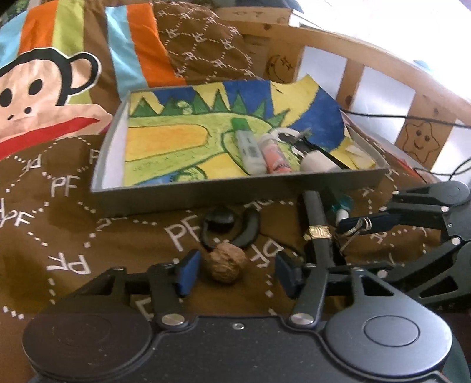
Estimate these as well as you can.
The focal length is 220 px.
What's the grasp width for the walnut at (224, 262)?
About 1.1 inches
